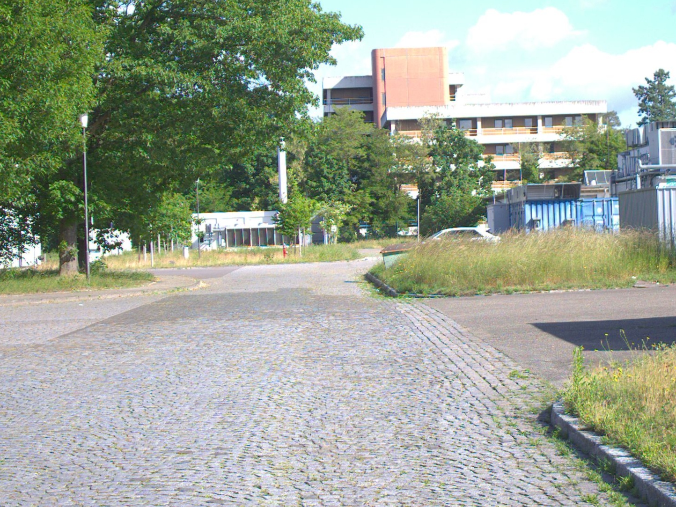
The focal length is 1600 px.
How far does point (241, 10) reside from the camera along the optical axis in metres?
51.4

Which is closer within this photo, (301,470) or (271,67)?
(301,470)

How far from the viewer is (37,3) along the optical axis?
131 ft

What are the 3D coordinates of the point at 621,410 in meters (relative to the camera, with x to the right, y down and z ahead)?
(2.08, 1.14, 11.71)

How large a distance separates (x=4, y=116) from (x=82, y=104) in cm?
355

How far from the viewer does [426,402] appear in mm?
14390

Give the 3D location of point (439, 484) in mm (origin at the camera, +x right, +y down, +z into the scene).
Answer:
(616, 1391, 9692)

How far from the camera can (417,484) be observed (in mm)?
9664

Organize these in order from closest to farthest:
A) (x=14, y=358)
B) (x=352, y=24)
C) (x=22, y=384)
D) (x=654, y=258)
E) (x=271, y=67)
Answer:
(x=22, y=384) → (x=14, y=358) → (x=654, y=258) → (x=352, y=24) → (x=271, y=67)

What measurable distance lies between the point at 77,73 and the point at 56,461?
35373 mm

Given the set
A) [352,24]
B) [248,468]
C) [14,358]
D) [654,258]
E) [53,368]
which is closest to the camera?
[248,468]

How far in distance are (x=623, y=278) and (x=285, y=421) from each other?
25.0m

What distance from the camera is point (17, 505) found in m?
9.18

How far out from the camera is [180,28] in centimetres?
5037

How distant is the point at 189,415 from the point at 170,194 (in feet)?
148

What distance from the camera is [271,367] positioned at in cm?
1798

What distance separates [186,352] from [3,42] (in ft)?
62.9

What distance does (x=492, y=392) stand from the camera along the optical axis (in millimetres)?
15496

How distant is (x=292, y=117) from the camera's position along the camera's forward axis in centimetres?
5526

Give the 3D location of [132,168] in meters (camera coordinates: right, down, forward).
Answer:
(-7.92, -3.23, 61.91)

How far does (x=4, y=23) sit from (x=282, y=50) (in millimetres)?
14716

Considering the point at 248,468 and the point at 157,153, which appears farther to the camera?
the point at 157,153

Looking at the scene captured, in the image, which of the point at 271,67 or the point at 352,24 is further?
the point at 271,67
